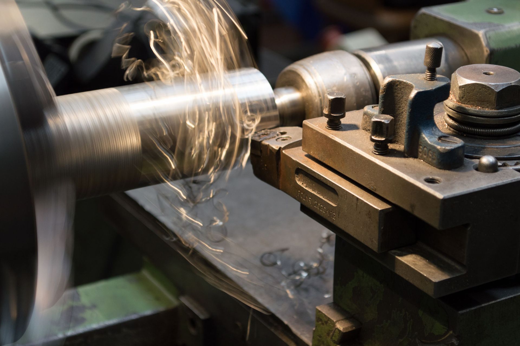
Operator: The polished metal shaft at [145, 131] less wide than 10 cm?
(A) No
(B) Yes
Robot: (B)
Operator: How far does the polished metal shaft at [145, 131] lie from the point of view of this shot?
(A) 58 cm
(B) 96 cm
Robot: (A)
